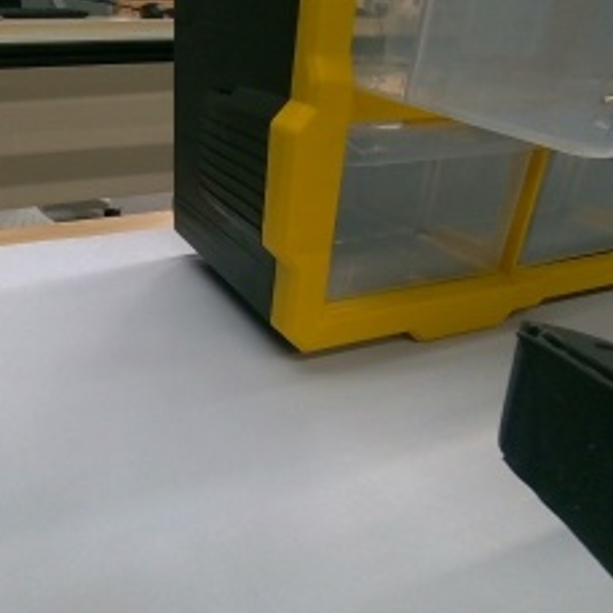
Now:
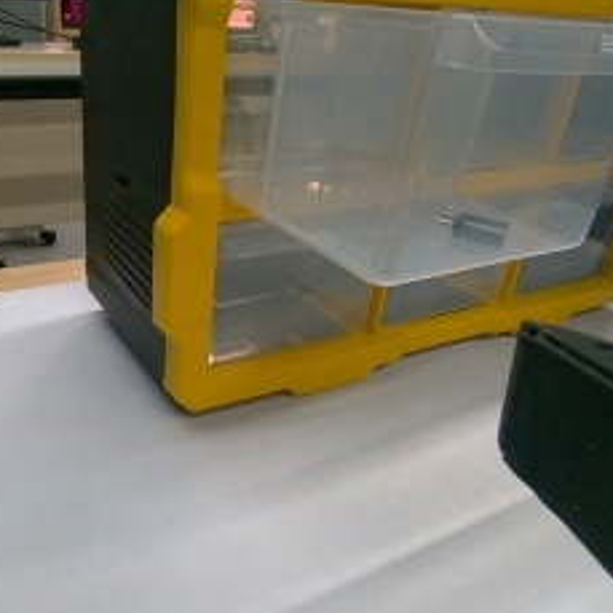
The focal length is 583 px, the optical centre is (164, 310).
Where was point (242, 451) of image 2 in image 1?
[363, 395]
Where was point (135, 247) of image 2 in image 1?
[243, 162]
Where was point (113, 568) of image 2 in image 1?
[228, 513]
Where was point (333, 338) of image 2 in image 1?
[462, 276]
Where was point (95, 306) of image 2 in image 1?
[184, 249]
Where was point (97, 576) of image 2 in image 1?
[210, 521]
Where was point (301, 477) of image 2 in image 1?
[438, 425]
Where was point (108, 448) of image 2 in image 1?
[209, 388]
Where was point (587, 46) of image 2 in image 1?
out of view
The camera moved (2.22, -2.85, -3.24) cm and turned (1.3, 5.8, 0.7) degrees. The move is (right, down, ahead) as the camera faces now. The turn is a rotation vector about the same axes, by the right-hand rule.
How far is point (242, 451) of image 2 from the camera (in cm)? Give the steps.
Same point in image 1: (363, 395)
Lens distortion: small
With the camera's turn undone = (363, 395) rotated by (-1.3, -5.8, -0.7) degrees = (301, 404)
Disparity in x = 301 - 242 = 59 px
Pixels from centre = 301 - 164 = 137 px
Depth = (focal length * move right - pixels from centre * move ahead) / disparity = (583 * 2.22 - 137 * (-3.24)) / 59 = (1294.26 - (-443.88)) / 59 = 1738.14 / 59 = 29.5 cm
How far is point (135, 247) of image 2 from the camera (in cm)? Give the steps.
Same point in image 1: (243, 162)
Lens distortion: small
With the camera's turn undone = (243, 162) rotated by (-1.3, -5.8, -0.7) degrees = (182, 177)
Disparity in y = 177 - 247 = -70 px
Pixels from centre = 177 - 310 = -133 px
Depth = (focal length * move down - pixels from centre * move ahead) / disparity = (583 * (-2.85) - (-133) * (-3.24)) / (-70) = (-1661.55 - 430.92) / (-70) = -2092.47 / (-70) = 29.9 cm
